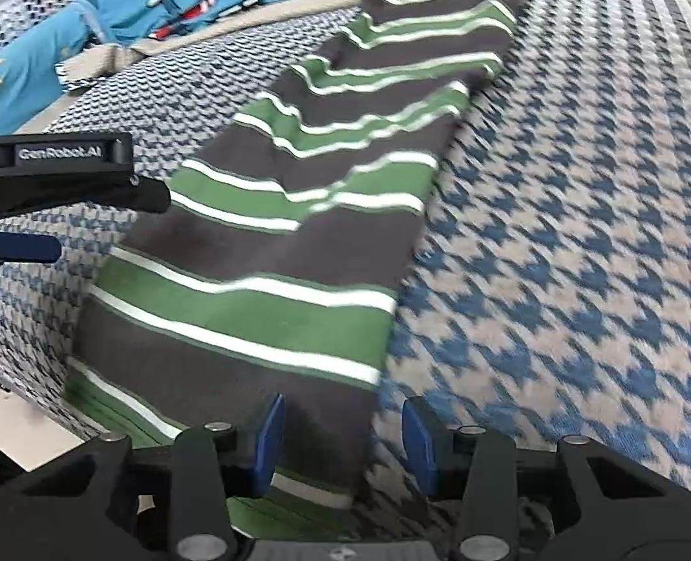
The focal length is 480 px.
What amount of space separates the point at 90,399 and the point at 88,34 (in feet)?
2.622

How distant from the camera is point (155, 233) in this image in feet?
0.918

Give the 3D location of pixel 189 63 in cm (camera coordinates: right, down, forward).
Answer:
(-20.9, -29.4, 58.0)

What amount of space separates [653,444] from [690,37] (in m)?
0.346

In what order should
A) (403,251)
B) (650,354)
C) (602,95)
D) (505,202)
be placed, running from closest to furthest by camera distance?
(650,354), (403,251), (505,202), (602,95)

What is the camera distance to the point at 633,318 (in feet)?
0.529

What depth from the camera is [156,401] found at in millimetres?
209

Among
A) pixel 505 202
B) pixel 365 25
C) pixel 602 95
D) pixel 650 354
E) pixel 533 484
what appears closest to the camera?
pixel 533 484

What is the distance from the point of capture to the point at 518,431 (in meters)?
0.152

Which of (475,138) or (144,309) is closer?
(144,309)

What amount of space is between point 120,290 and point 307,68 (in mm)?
221

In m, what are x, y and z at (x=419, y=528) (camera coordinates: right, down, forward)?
(0.025, 0.083, 0.146)

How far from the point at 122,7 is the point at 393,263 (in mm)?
831

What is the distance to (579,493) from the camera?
0.215ft

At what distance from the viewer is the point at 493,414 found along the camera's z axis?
0.159 m

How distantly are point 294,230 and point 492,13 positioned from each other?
0.839 ft

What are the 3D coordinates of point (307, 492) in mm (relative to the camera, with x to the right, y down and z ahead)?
(-14, 76, 161)

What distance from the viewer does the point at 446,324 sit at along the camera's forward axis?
189 mm

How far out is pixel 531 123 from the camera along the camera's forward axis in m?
0.270

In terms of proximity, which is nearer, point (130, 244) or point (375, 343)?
point (375, 343)

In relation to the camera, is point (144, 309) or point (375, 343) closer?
point (375, 343)

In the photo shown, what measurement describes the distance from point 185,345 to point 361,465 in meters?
0.105

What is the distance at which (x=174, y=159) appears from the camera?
1.275 feet
